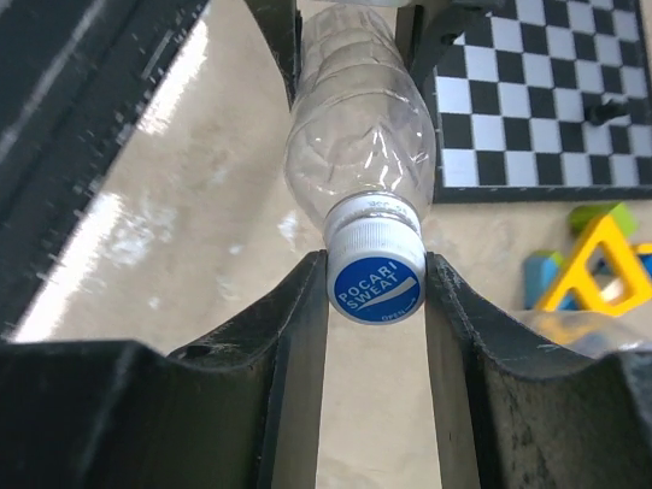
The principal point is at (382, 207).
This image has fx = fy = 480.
Prompt: Tell me the x, y and z of the bottle as seen from the camera, in inches, with x right, y up, z forward.
Response: [-0.3, 0.9, 6.6]

